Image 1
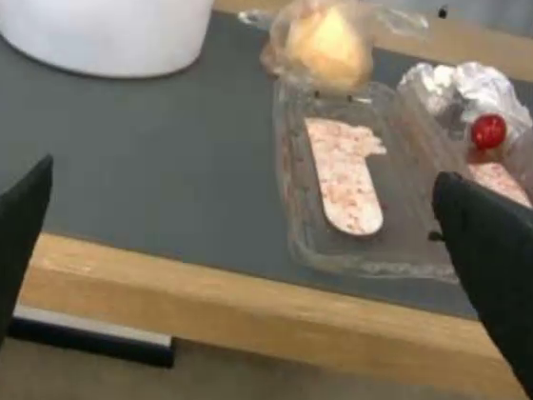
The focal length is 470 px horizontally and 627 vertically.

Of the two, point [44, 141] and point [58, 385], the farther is point [58, 385].
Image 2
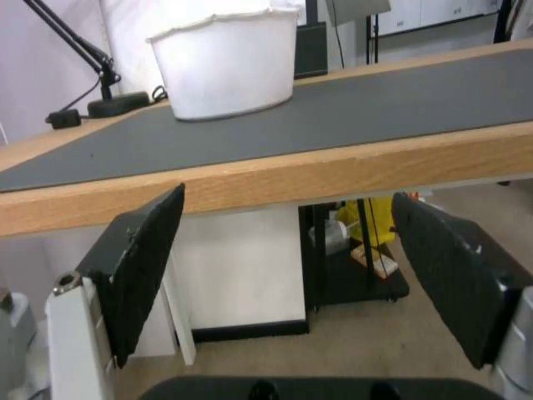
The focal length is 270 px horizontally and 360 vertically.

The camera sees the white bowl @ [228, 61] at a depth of 13.7 inches.
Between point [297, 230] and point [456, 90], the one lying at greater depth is point [297, 230].
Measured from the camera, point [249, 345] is 44.1 inches away.
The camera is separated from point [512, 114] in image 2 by 8.7 inches.
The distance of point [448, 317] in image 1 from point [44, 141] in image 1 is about 10.1 inches.
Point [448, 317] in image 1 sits 10.5 inches from the camera.
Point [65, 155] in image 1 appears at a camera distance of 11.2 inches.
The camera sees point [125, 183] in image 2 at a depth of 9.1 inches.
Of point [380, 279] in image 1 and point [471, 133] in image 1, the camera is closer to point [380, 279] in image 1.
